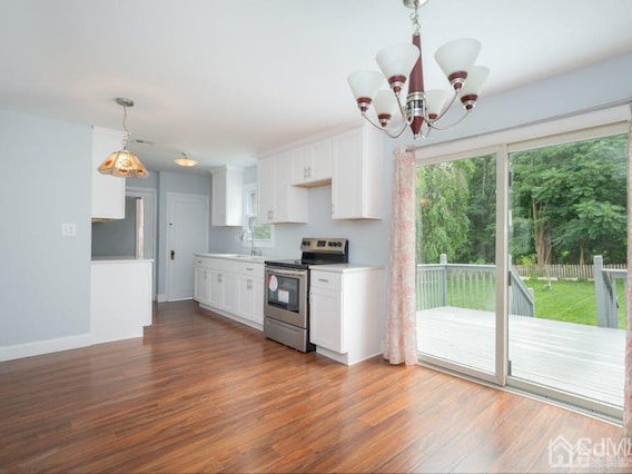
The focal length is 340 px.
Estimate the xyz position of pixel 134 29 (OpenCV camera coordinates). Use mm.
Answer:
(-1079, -1229, 1999)

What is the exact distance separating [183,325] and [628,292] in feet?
15.2

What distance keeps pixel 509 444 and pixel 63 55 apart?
3767 millimetres

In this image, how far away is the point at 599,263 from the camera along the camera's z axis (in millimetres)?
2523

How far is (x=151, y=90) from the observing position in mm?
2839

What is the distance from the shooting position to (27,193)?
3425 mm

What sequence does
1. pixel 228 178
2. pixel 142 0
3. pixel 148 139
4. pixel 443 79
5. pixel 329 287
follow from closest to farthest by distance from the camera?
pixel 142 0
pixel 443 79
pixel 329 287
pixel 148 139
pixel 228 178

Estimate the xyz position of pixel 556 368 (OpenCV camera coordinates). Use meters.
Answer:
(1.89, 1.04, 2.75)

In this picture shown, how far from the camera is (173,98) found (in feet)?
9.87

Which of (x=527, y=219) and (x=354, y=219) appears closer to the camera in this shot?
(x=527, y=219)

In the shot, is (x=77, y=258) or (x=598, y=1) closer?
(x=598, y=1)

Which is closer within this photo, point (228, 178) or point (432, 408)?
point (432, 408)

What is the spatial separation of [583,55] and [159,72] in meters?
2.94

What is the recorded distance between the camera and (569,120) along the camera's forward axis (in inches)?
97.8

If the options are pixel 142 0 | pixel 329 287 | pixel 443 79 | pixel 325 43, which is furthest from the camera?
pixel 329 287

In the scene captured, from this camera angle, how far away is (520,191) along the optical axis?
9.44 feet

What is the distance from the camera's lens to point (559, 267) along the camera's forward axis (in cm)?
271

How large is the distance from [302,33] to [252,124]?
1.73 meters

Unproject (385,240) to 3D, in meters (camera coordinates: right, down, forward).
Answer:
(0.74, 0.04, 3.69)

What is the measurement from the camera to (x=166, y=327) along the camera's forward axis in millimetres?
4564

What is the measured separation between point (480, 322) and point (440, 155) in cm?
159

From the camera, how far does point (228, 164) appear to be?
18.8ft

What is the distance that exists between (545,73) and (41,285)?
4.95m
